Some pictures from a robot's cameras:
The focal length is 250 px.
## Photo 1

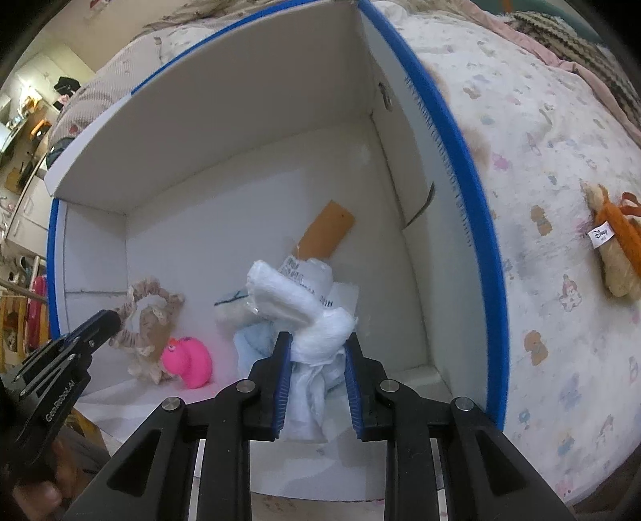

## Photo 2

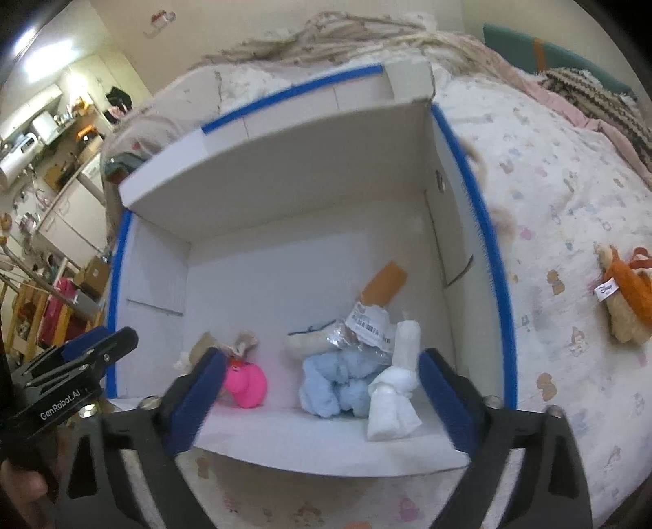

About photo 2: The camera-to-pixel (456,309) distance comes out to 19.4 cm.
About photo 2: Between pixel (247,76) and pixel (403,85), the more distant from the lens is pixel (247,76).
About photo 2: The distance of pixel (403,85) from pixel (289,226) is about 23.3 cm.
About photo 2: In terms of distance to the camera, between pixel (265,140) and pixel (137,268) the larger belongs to pixel (137,268).
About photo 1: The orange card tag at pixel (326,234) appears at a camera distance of 17.8 cm.
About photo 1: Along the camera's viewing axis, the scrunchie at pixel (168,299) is 21.3 cm out.
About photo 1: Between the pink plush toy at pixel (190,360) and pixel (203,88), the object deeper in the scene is the pink plush toy at pixel (190,360).
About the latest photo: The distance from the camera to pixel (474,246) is 13.0 cm.
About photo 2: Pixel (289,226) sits 29.0 cm from the camera.
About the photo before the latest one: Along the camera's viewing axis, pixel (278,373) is 8.8 cm out.
